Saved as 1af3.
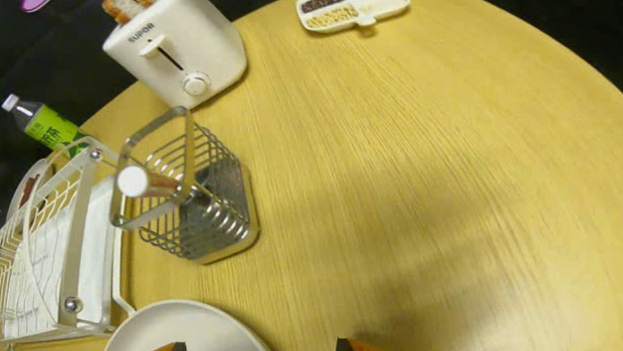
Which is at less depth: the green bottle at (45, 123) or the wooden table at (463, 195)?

The wooden table

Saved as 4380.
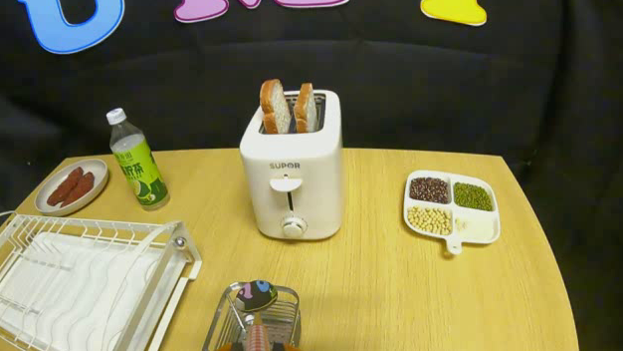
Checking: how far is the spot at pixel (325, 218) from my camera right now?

Approx. 407 millimetres

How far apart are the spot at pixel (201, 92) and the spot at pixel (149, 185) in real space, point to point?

Approx. 292 millimetres

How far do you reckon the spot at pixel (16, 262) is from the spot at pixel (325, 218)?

Approx. 556 millimetres

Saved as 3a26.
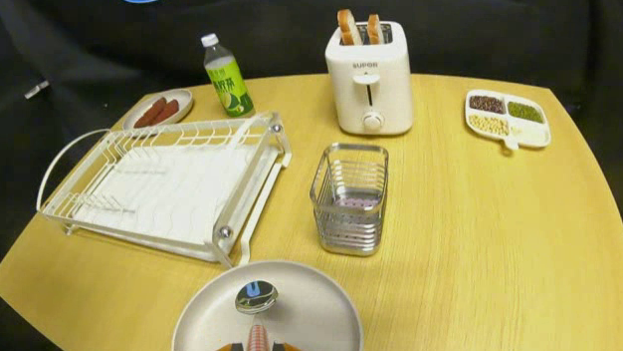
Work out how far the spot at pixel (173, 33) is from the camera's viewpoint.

Approx. 757 millimetres

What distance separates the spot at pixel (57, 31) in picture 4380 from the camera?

Approx. 519 millimetres

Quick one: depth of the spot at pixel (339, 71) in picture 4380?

Approx. 640 millimetres

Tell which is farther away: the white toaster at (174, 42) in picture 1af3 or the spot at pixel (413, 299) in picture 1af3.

The white toaster at (174, 42) in picture 1af3

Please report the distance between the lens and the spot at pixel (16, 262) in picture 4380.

Approx. 388 millimetres

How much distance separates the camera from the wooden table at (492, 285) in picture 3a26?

Approx. 284 millimetres

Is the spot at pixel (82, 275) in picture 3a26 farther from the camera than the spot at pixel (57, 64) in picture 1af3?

No

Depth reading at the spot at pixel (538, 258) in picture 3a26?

Approx. 294 millimetres

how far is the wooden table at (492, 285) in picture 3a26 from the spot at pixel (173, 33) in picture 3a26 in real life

Approx. 925 millimetres

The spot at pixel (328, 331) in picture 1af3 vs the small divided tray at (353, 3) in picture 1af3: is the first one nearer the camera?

Yes

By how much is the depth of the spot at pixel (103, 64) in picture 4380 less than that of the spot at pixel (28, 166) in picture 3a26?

202 millimetres

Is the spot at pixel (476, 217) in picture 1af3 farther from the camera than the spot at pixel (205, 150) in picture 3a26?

No

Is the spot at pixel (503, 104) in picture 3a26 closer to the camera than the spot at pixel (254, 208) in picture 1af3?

No

